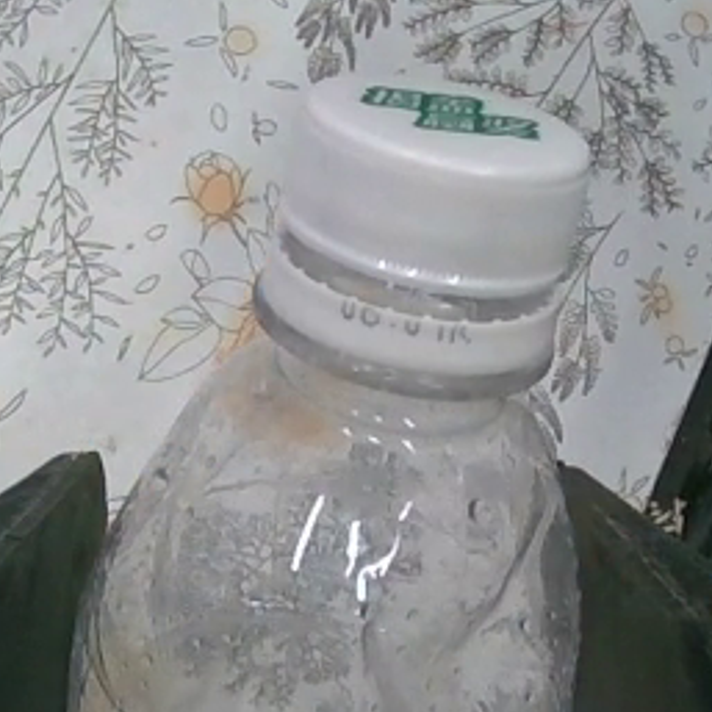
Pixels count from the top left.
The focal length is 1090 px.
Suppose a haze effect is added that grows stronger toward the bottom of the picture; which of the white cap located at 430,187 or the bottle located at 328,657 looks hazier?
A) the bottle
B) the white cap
A
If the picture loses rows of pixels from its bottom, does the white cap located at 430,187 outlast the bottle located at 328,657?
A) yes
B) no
A
